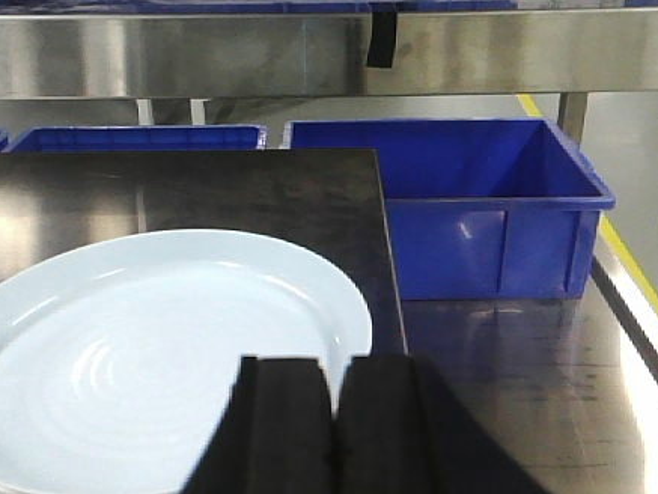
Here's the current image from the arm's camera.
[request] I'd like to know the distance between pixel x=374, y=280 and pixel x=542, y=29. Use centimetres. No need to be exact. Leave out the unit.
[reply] 24
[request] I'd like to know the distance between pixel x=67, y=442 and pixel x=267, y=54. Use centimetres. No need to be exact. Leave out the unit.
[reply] 30
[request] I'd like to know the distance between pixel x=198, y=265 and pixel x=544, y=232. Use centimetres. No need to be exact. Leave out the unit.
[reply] 84
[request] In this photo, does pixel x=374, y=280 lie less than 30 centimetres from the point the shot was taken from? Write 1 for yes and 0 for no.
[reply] 0
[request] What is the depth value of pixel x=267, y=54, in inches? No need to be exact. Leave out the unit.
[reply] 19
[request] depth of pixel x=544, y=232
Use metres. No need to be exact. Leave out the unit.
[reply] 1.11
